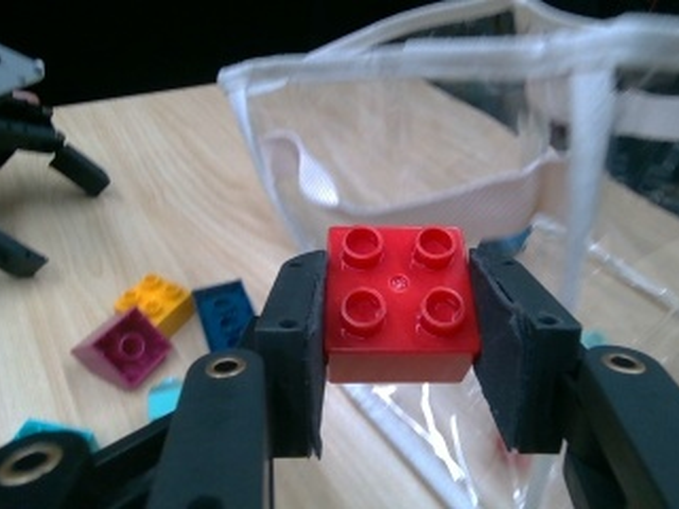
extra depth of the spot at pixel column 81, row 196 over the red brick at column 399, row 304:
27.8 cm.
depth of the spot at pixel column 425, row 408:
25.4 cm.
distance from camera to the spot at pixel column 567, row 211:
12.9 cm.
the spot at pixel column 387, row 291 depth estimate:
10.2 cm.
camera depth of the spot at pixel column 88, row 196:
37.7 cm.
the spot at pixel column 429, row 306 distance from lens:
9.6 cm.
